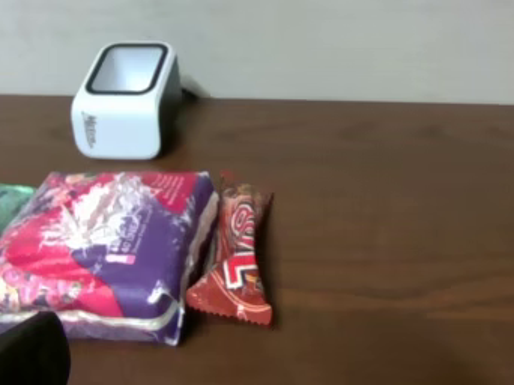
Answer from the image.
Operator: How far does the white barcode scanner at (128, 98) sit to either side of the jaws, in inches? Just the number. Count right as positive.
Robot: -6.6
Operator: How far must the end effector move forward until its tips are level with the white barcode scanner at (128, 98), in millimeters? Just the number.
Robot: 374
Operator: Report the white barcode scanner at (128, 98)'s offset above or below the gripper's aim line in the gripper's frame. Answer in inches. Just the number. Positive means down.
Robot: 2.2
